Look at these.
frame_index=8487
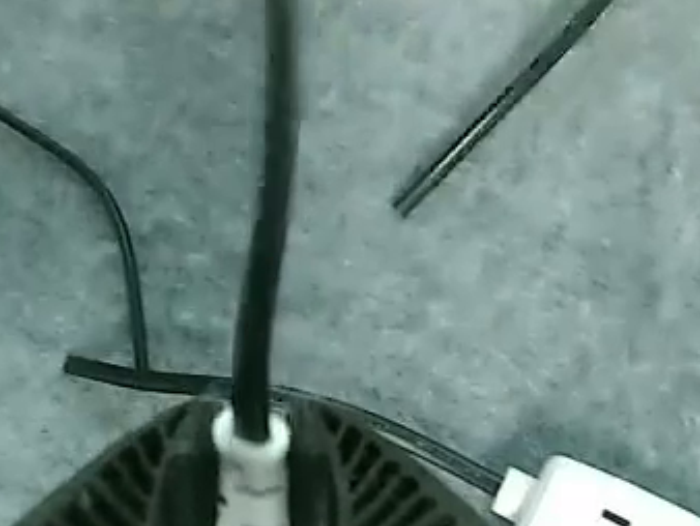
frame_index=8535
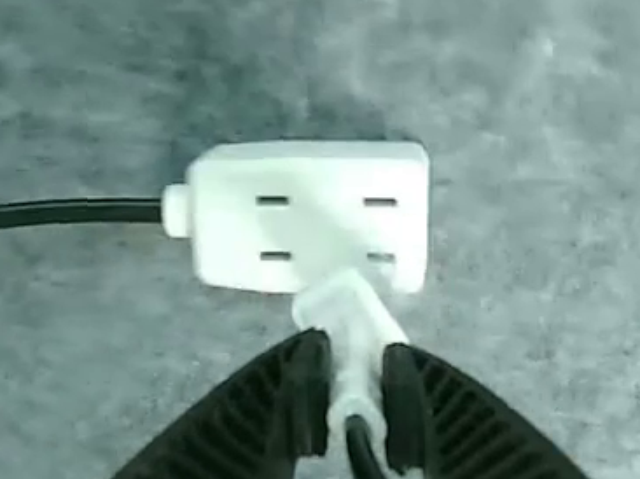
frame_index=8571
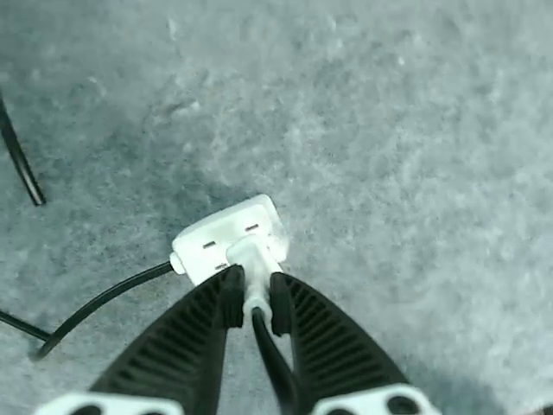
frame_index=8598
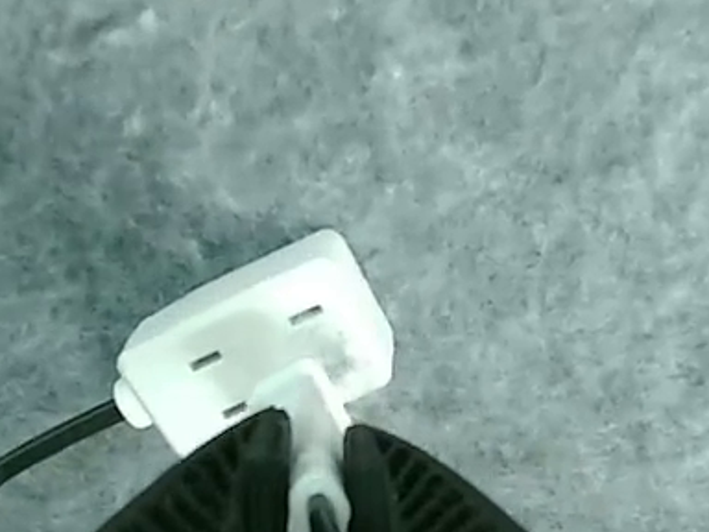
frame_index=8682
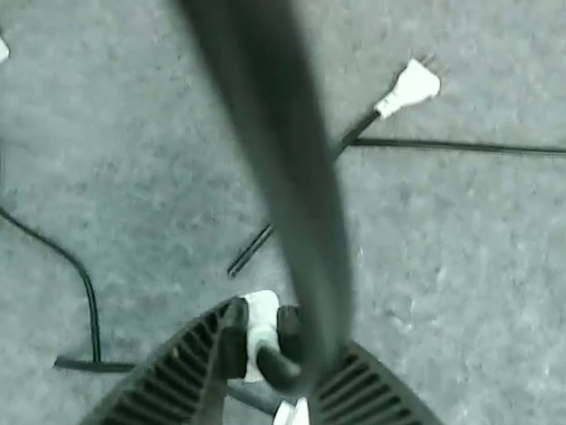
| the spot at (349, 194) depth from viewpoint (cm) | 28.6 |
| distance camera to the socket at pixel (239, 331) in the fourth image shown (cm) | 15.5 |
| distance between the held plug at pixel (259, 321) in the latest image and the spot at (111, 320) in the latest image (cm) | 17.6 |
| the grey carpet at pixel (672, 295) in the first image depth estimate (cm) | 24.0 |
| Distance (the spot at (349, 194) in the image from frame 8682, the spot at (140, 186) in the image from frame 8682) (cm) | 12.4 |
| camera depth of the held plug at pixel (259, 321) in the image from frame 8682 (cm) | 12.5 |
